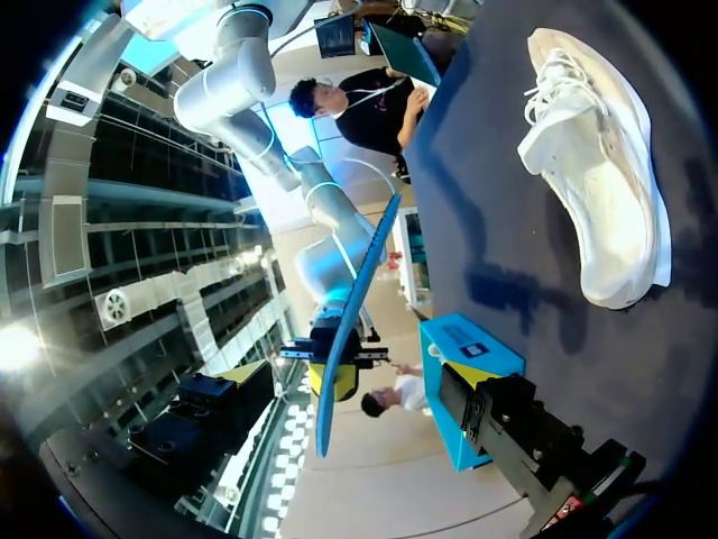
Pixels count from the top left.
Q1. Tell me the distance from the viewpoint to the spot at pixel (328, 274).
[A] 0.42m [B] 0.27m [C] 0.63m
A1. A

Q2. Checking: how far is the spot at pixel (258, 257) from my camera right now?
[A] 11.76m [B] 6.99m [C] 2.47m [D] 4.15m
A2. B

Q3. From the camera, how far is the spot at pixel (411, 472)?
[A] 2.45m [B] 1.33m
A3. B

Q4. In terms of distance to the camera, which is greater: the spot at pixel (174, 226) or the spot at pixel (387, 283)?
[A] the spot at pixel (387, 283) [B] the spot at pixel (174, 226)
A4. B

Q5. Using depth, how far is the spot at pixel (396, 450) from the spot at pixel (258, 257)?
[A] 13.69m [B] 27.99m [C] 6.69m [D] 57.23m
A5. C

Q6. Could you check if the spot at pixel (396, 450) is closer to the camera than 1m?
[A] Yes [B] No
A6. B

